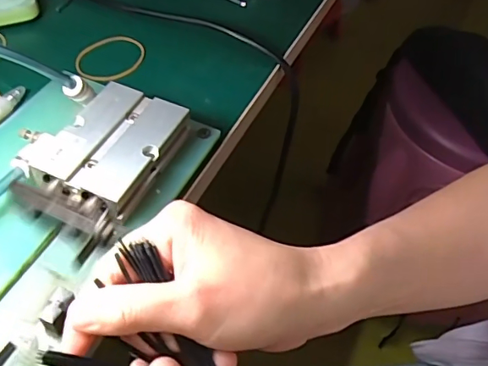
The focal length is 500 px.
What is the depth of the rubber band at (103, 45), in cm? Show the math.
Edge pixels: (76, 71), (145, 48)
Real size ≈ 5.3 cm
Size in pixels = √((145 - 76)² + (71 - 48)²) = 73 px
Distance = focal length · real size / size in pixels = 500 · 5.3 / 73 = 36.3 cm
